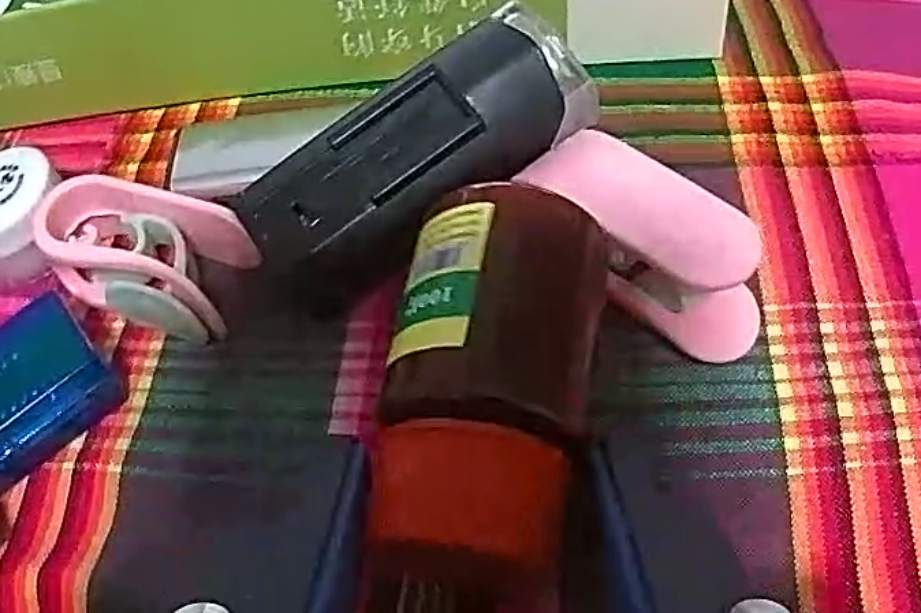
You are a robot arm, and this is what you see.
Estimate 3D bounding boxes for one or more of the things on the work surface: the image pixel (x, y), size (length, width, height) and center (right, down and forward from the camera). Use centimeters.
1. brown bottle: [483, 406], [5.5, 2.7, 3.0], [0.5, 1.4, 12.2] cm

